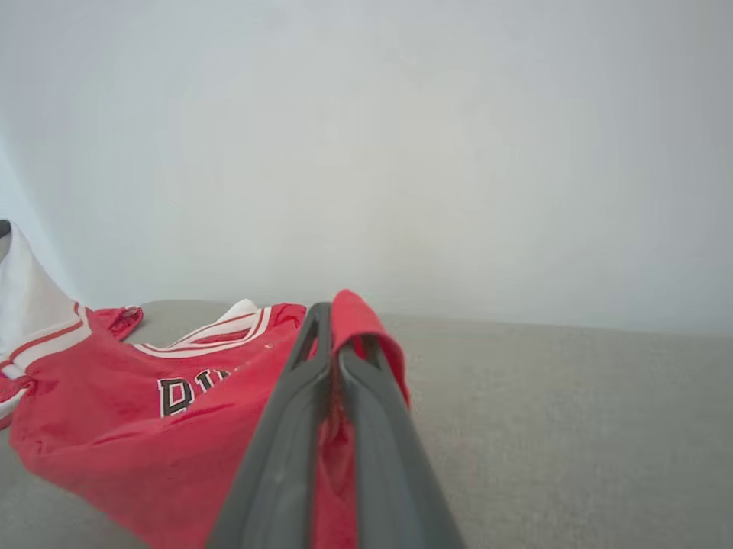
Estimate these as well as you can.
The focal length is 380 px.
How much more distant from the viewpoint is point (76, 226) than point (517, 266)? Roughly is fine.
Answer: 41 centimeters.
Compute the depth difference, point (488, 187) minus point (586, 52). Roughly is fine.
Answer: 9 centimeters.
distance from camera to point (163, 241)? Roughly is fine.
Answer: 81 centimeters.
Please report the distance between the lens and point (600, 404). Roughly is fine.
Answer: 26 centimeters.
How far away from the viewer does point (640, 386) sit? Roughly is fine.
Answer: 27 centimeters.
what is distance between point (640, 386) and point (517, 266)
Roughly is fine.
Answer: 27 centimeters.
